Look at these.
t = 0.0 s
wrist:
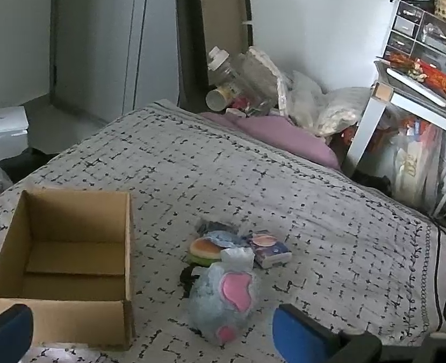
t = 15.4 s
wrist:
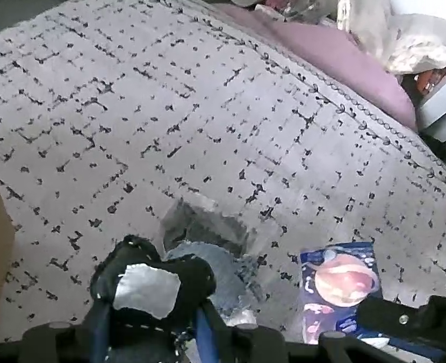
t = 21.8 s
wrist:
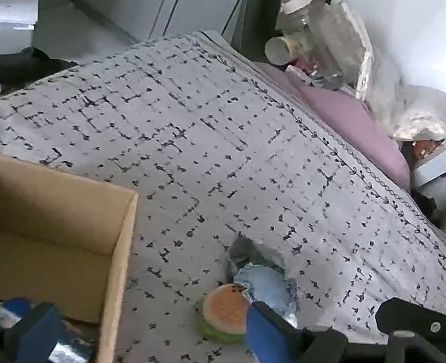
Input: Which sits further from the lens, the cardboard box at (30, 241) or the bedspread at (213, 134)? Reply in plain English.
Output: From the camera's viewpoint, the farther of the bedspread at (213, 134) and the cardboard box at (30, 241) is the bedspread.
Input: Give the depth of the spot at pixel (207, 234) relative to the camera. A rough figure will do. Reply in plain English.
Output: The camera sees the spot at pixel (207, 234) at a depth of 41 centimetres.
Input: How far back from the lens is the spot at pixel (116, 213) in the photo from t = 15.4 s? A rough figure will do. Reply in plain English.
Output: Looking through the camera, the spot at pixel (116, 213) in the photo from t = 15.4 s is about 29 centimetres away.
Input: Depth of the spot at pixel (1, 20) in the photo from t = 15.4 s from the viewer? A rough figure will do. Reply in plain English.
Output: Measured from the camera, the spot at pixel (1, 20) in the photo from t = 15.4 s is 113 centimetres away.
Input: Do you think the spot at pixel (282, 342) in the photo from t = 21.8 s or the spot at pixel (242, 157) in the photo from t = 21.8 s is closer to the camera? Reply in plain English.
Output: In the depth comparison of the spot at pixel (282, 342) in the photo from t = 21.8 s and the spot at pixel (242, 157) in the photo from t = 21.8 s, the closer one is the spot at pixel (282, 342) in the photo from t = 21.8 s.
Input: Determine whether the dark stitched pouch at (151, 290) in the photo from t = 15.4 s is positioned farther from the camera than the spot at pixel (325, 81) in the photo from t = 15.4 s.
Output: no
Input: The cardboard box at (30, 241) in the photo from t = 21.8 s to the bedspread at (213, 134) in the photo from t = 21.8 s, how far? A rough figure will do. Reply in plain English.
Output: The cardboard box at (30, 241) in the photo from t = 21.8 s and the bedspread at (213, 134) in the photo from t = 21.8 s sit about 27 centimetres from each other.
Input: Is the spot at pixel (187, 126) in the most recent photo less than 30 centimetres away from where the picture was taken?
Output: no
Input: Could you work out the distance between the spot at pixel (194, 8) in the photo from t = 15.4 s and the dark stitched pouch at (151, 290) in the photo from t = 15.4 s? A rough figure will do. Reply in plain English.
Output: The spot at pixel (194, 8) in the photo from t = 15.4 s and the dark stitched pouch at (151, 290) in the photo from t = 15.4 s sit about 47 centimetres from each other.
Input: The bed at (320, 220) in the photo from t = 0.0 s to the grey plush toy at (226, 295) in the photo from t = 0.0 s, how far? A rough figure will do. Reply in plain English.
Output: The Euclidean distance from the bed at (320, 220) in the photo from t = 0.0 s to the grey plush toy at (226, 295) in the photo from t = 0.0 s measures 32 centimetres.
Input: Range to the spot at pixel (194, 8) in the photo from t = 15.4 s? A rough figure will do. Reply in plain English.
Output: Seen from the camera, the spot at pixel (194, 8) in the photo from t = 15.4 s lies at a depth of 52 centimetres.
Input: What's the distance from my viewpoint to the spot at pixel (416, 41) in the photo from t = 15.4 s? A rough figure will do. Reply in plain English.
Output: The spot at pixel (416, 41) in the photo from t = 15.4 s sits 60 centimetres from the camera.
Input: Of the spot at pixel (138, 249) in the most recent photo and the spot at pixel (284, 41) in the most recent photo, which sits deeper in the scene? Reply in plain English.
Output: Seen from the camera, of the spot at pixel (138, 249) in the most recent photo and the spot at pixel (284, 41) in the most recent photo the further one is the spot at pixel (284, 41) in the most recent photo.
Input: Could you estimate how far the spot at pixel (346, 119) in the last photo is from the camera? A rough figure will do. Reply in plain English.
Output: The spot at pixel (346, 119) in the last photo appears at a camera distance of 69 centimetres.
